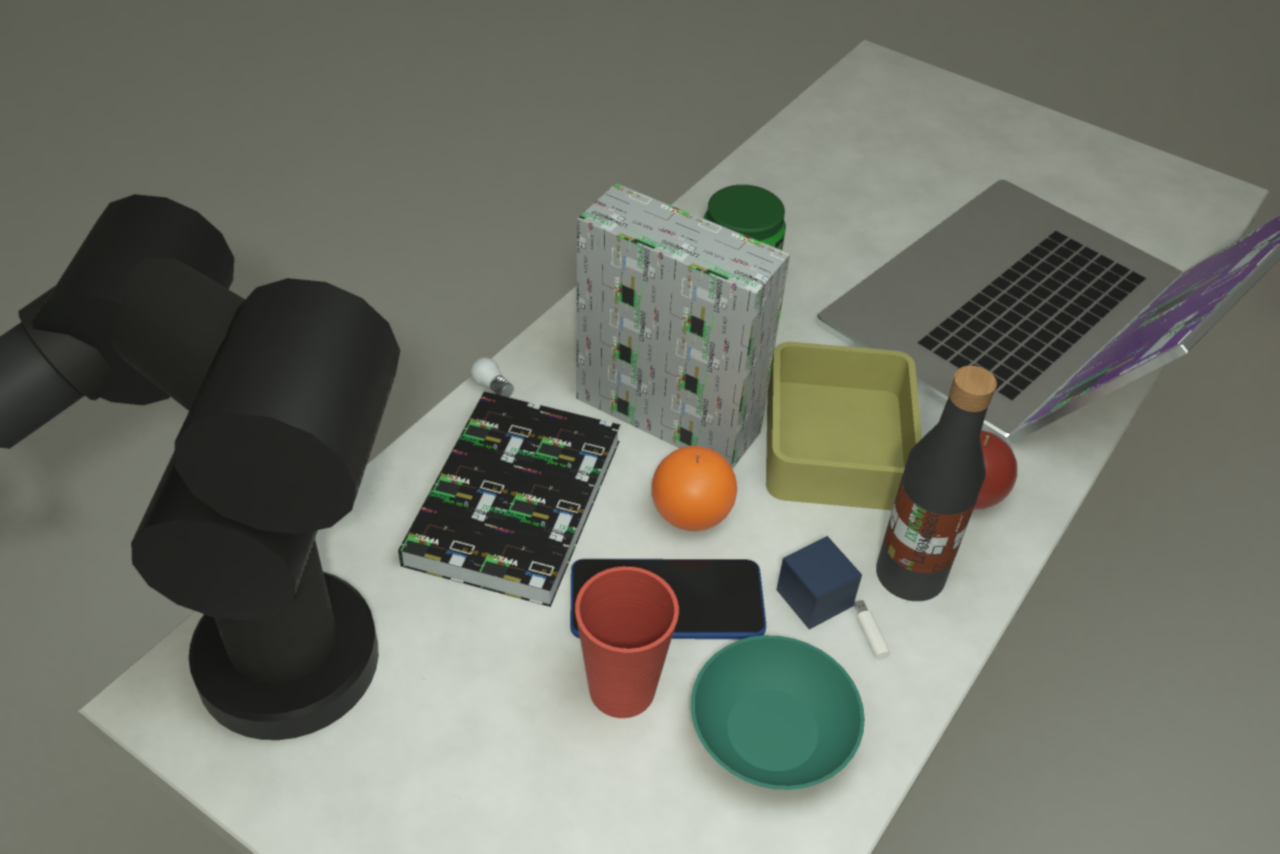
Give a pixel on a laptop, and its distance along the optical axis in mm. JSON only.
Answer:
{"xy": [1040, 305], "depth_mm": 1292}

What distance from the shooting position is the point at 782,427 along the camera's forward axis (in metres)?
1.170

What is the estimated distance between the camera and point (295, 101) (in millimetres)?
2823

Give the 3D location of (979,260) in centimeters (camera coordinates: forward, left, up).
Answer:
(133.8, -36.4, 17.9)

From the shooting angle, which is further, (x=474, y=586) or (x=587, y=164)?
(x=587, y=164)

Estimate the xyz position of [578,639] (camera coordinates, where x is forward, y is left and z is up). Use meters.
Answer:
(1.004, 0.049, -0.171)

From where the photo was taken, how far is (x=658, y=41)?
3.068 metres

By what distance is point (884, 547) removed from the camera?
1035mm

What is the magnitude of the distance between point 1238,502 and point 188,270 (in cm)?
184.1

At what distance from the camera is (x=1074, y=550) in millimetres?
2032

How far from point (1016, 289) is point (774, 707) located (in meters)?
0.575

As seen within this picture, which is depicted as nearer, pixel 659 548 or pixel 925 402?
pixel 659 548

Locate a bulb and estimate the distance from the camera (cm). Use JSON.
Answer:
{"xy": [490, 376], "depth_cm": 117.3}

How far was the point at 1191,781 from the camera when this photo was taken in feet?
5.764

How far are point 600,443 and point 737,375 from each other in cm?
15.0

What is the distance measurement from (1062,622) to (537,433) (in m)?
1.141

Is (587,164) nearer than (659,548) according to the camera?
No

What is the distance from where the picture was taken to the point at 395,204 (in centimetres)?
258.0

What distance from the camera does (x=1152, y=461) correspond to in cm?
217.4
